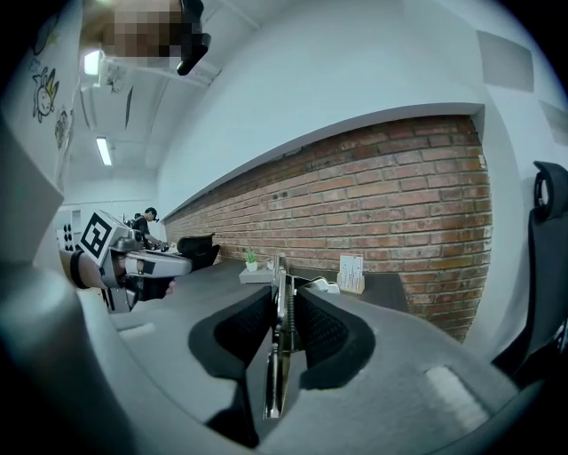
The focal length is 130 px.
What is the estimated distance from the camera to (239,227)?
1.05 metres

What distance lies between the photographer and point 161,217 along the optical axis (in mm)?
2709

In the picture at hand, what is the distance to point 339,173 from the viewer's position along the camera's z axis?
59.7 centimetres

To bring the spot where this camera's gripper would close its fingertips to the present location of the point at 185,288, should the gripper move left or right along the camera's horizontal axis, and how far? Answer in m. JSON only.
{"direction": "left", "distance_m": 0.540}

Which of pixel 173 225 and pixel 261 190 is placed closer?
pixel 261 190

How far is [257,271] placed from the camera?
67.0 centimetres

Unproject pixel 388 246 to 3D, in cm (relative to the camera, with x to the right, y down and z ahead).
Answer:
(45.8, 10.7, 50.4)

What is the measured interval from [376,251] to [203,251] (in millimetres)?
1219

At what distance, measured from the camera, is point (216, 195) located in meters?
1.23

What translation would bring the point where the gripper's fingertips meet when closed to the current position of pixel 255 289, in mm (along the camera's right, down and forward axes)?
(-128, 254, 467)

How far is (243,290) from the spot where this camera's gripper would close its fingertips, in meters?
0.56

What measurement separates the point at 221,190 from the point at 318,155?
0.92 meters

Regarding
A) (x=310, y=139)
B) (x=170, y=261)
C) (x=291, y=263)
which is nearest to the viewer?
(x=170, y=261)

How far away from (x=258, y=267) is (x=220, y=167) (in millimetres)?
778

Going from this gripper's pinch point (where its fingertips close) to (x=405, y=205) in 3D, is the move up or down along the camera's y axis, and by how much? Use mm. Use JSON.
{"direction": "up", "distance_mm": 123}

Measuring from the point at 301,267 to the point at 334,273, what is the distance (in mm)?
204

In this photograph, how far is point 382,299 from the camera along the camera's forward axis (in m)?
0.36

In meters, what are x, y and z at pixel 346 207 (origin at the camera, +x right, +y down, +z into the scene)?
(0.292, -0.070, 0.596)

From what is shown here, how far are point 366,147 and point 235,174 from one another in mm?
833

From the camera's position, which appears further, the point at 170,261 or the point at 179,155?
the point at 179,155

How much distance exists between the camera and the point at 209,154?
1020 mm

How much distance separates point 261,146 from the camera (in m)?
0.68

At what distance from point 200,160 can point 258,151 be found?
0.85 meters

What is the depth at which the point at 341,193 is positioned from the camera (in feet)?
1.98

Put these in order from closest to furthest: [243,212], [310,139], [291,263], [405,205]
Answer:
[405,205], [310,139], [291,263], [243,212]

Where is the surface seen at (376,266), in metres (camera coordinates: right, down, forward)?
(0.426, 0.202, 0.534)

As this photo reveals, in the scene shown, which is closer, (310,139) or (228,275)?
(310,139)
